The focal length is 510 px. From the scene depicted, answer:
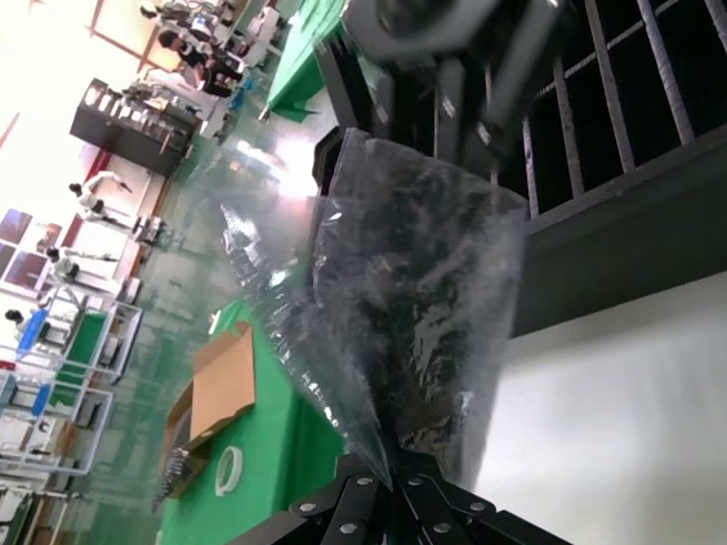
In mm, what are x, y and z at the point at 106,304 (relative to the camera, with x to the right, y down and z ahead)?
(-3479, 435, 6821)

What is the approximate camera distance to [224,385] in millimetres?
1158

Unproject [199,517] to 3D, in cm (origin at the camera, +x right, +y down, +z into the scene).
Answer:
(-34.8, 51.9, 107.5)

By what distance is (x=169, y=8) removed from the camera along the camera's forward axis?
531.0 centimetres

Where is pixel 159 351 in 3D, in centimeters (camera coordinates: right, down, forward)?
(-209.5, 80.5, 519.0)

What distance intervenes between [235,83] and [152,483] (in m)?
4.419

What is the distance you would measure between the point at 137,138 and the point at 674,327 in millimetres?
8296

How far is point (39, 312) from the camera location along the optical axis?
19.566 ft

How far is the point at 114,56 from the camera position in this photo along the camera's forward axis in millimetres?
7466

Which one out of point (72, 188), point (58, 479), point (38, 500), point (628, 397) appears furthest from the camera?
point (72, 188)

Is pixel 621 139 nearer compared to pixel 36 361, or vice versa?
pixel 621 139

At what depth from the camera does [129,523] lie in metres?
3.947

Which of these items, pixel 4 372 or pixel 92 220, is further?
pixel 92 220

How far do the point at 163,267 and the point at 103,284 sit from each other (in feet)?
3.334

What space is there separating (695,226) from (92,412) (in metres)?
7.086

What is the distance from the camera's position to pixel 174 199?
764.9cm

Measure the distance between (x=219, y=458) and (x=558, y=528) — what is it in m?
0.841

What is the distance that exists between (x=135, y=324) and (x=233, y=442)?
20.232 feet

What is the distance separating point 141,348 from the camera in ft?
19.628

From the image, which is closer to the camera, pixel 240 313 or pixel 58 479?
pixel 240 313

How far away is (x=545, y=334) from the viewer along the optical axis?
1.663 ft

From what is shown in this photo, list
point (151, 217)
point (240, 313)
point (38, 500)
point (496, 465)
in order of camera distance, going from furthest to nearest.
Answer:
point (151, 217)
point (38, 500)
point (240, 313)
point (496, 465)

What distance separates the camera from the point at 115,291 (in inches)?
275.97
